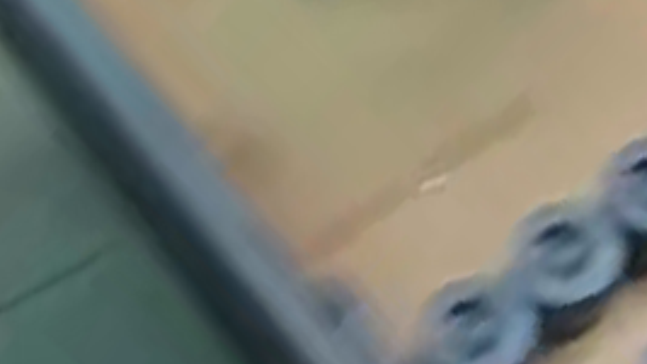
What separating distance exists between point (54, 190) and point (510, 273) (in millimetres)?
912

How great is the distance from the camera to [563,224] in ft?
3.948

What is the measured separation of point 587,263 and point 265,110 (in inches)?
13.51

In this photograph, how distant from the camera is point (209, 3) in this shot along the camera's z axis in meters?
1.381

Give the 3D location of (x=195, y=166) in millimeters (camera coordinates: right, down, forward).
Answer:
(-82, -10, 986)

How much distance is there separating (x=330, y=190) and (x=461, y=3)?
0.234m

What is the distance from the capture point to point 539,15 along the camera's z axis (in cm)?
145.5

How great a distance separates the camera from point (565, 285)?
1195 mm

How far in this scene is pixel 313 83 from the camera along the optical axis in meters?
1.398

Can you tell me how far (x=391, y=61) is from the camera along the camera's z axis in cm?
142.1

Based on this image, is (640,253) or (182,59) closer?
(640,253)

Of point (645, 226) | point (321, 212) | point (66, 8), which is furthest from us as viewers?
point (321, 212)

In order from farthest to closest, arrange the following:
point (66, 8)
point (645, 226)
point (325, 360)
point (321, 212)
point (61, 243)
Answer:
point (61, 243), point (321, 212), point (645, 226), point (66, 8), point (325, 360)

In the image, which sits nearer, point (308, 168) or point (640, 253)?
point (640, 253)

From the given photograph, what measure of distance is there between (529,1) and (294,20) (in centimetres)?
23.5

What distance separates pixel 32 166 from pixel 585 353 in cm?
96.3

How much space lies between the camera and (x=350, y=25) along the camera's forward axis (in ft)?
4.669

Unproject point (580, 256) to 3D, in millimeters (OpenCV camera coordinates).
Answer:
(207, 60, 1198)

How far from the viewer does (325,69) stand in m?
1.404

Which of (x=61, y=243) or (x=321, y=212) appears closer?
(x=321, y=212)

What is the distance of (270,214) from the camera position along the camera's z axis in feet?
4.357

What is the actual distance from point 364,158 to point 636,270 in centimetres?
28.8

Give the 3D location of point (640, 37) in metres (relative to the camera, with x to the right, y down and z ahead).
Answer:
(0.314, -0.143, 1.460)
